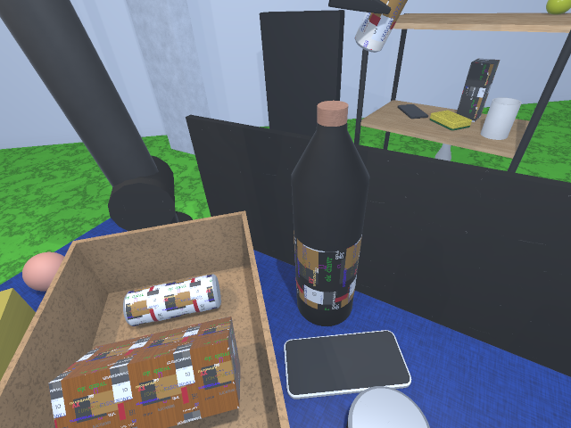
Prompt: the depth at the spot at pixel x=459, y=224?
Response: The spot at pixel x=459, y=224 sits about 577 mm away.

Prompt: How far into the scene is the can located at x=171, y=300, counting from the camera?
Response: The camera is 438 mm from the can located at x=171, y=300.

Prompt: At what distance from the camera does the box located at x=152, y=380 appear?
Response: 299 mm, roughly.

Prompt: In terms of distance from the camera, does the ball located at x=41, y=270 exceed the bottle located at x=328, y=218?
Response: Yes.

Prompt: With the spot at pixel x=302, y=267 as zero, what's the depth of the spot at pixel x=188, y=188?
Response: Roughly 1630 mm farther from the camera.

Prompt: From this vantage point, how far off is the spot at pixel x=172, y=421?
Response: Roughly 299 mm from the viewpoint.

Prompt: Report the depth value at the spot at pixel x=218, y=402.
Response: The depth is 306 mm.

